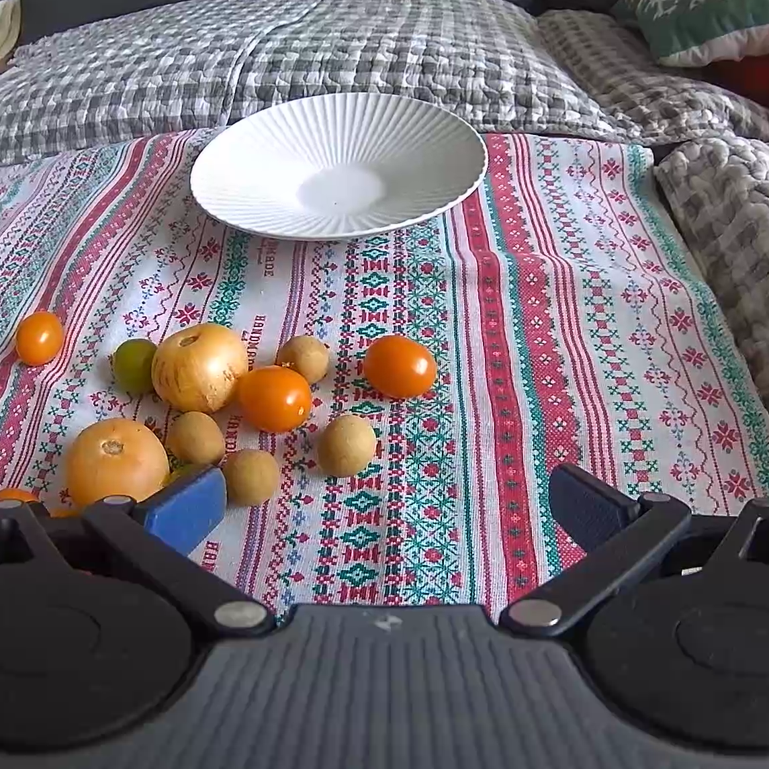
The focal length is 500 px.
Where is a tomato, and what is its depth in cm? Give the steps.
Position in the image: (399, 367)
Opposite edges: (367, 352), (432, 383)
Size in the image = sqrt((432 - 367)**2 + (383 - 352)**2) = 72 px
Physical size ~ 3.5 cm
Distance = focal length * physical size / size in the image = 500 * 3.5 / 72 = 24.3 cm
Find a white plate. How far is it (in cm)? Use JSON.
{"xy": [329, 166], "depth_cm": 37.5}
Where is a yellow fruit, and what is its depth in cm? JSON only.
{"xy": [116, 455], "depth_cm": 18.9}
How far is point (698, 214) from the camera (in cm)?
33.0
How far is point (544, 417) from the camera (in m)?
0.232
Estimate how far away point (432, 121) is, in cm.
36.7
